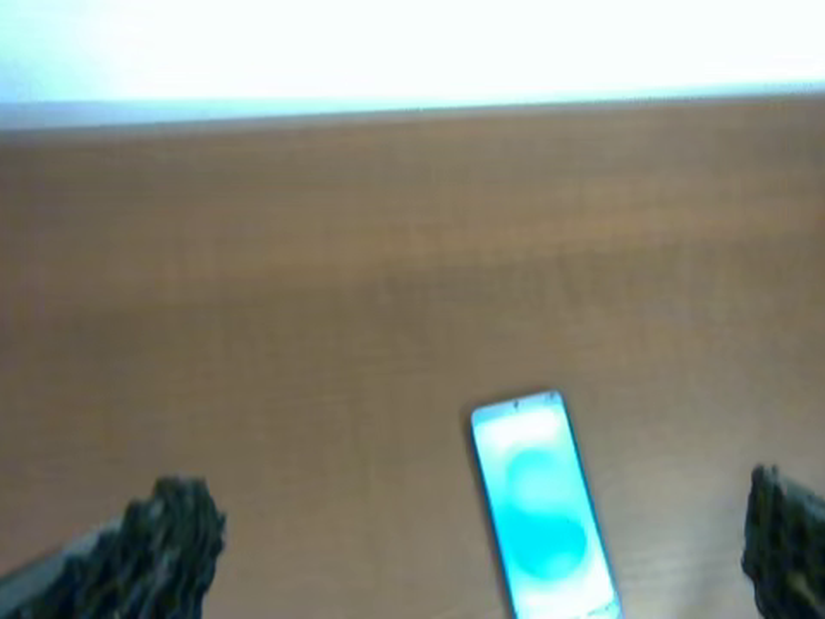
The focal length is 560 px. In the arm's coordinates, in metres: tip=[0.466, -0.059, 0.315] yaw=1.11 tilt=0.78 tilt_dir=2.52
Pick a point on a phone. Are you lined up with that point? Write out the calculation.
Phone: at (528, 461)
Where the gripper would land if lowered vertically: (411, 491)
Error right in the image: about 0.084 m
Error up in the image: about 0.023 m
Image right, in the arm's axes = (cos(yaw), sin(yaw)) = (cos(1.11), sin(1.11)) = (0.445, 0.896)
Image up, in the arm's axes = (-sin(yaw), cos(yaw)) = (-0.896, 0.445)
Move = error right * image right + error up * image up = 0.084 * (0.445, 0.896) + 0.023 * (-0.896, 0.445) = (0.017, 0.085) m
Goal = tip + move = (0.466, -0.059) + (0.017, 0.085) = (0.483, 0.026) m
Length of the move = sqrt(0.017^2 + 0.085^2) = 0.087 m
Lined up (within 0.02 m)? 0.087 >= 0.02, so no
